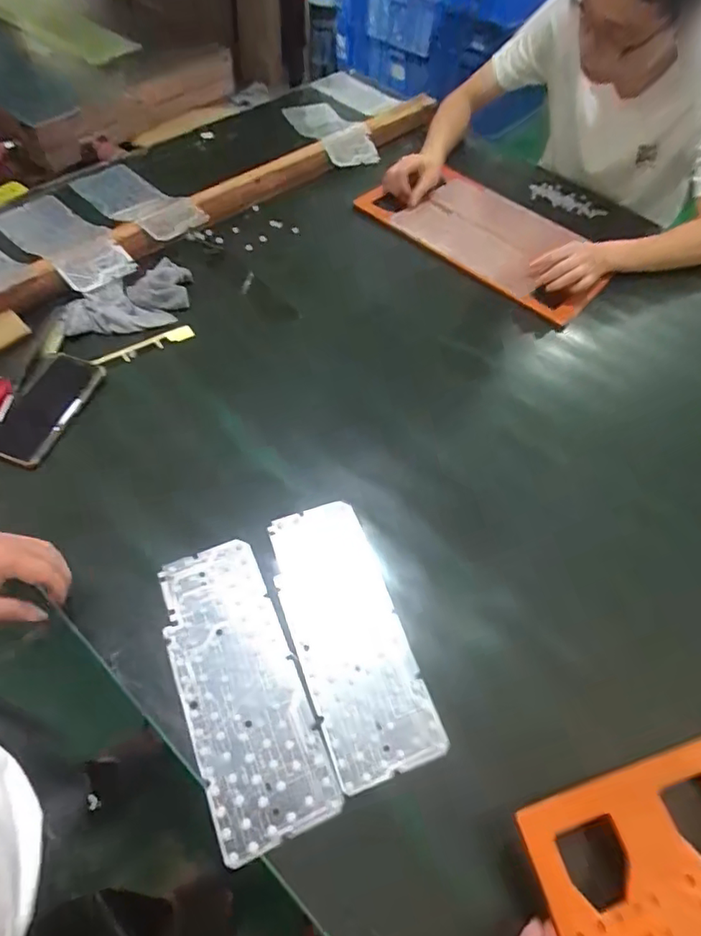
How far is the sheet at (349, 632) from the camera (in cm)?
56.7
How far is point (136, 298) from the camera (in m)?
0.756
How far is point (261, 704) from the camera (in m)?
0.526
